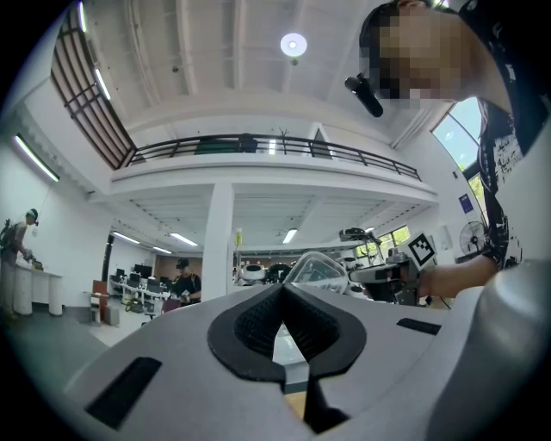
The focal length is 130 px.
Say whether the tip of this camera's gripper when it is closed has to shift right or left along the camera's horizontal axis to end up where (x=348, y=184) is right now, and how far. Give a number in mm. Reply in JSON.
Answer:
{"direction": "right", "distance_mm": 1045}

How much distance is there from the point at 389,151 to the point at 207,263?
213.83 inches

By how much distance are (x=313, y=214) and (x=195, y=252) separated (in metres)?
5.561

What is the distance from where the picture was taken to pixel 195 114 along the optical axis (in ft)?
7.869

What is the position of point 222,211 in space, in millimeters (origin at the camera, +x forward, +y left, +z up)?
(1387, 622, 78)

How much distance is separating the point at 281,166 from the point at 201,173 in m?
1.081

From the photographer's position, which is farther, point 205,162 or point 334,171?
point 334,171

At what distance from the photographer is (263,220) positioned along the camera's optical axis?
3.131 m

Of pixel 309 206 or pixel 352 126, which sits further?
pixel 352 126

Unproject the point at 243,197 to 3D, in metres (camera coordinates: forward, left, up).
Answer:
(2.263, 0.625, 0.372)

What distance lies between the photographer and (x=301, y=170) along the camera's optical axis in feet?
5.748

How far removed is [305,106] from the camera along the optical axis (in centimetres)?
290.2

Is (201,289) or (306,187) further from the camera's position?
(306,187)

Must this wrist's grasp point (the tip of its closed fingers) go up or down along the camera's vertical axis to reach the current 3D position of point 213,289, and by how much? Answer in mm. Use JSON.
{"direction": "down", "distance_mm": 627}

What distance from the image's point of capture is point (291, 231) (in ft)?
10.484

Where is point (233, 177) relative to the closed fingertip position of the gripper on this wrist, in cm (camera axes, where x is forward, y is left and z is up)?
(146.0, 57.5, 58.3)

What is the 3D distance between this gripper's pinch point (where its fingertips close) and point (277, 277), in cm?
129.2

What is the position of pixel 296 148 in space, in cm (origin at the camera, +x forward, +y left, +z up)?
(225.3, -34.3, 130.9)

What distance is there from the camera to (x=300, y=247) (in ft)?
5.032

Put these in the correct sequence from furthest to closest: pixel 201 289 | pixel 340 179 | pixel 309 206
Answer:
pixel 309 206
pixel 340 179
pixel 201 289

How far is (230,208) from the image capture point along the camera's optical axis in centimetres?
152.1

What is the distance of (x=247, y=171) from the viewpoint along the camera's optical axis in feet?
5.324

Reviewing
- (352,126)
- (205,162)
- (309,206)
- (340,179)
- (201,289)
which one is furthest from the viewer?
(352,126)

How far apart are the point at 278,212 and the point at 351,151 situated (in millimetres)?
2177

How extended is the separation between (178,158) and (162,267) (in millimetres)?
6086

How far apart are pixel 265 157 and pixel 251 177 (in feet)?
1.155

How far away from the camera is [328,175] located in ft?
5.884
